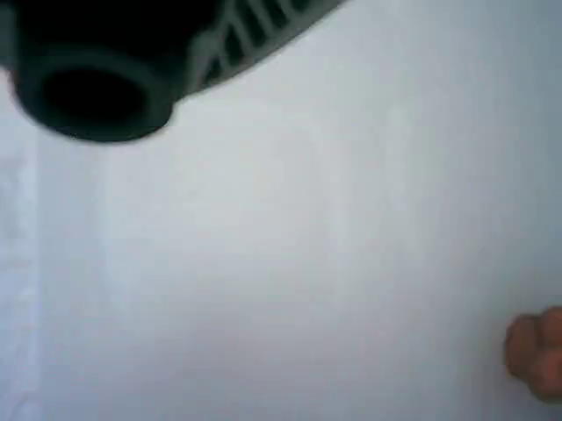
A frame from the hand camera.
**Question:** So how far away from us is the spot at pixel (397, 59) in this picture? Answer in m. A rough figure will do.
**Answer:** 0.20 m

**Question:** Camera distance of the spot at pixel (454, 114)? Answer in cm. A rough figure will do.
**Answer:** 20 cm

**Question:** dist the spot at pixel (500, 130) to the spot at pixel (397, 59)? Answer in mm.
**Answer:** 64 mm

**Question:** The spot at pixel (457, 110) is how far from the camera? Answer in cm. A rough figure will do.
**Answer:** 20 cm

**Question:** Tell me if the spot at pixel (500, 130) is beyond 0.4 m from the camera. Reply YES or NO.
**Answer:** NO

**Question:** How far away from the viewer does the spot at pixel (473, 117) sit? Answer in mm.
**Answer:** 203 mm

